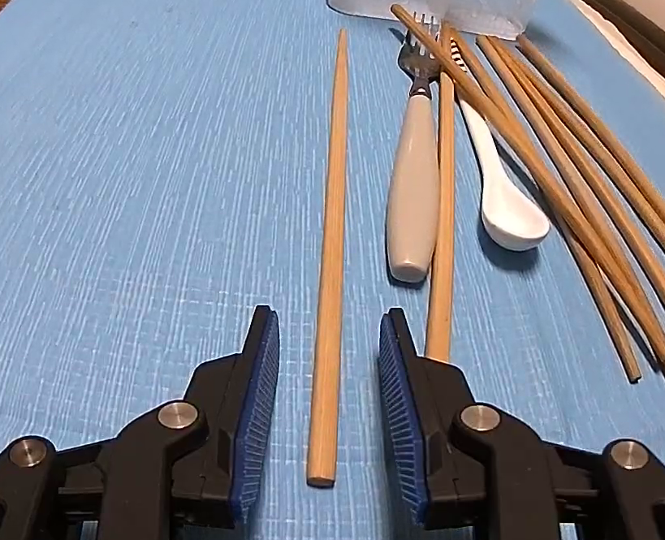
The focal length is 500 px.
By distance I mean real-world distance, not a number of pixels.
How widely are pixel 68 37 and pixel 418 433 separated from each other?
0.265 metres

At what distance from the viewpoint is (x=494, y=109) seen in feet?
0.686

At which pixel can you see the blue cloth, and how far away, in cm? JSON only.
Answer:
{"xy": [47, 197], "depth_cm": 15.3}

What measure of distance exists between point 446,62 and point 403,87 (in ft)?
0.084

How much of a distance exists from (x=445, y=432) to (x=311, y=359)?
5.9 centimetres

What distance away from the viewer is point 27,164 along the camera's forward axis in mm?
161

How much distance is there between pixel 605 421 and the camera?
5.06 inches

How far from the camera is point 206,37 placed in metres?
0.240

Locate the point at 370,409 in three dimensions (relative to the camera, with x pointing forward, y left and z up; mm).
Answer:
(125, -10, -36)

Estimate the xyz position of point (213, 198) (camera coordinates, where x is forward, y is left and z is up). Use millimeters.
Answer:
(165, 40, 24)

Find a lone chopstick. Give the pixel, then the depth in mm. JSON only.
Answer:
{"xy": [329, 238], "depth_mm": 158}

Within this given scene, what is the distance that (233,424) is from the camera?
80 mm

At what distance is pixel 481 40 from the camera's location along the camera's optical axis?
28.6 cm

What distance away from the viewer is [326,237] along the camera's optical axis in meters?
0.158

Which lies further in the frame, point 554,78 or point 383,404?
point 554,78

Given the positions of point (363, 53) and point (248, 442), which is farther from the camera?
point (363, 53)

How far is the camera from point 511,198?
0.172 metres

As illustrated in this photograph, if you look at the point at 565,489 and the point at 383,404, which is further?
the point at 383,404

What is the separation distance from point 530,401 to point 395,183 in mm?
87
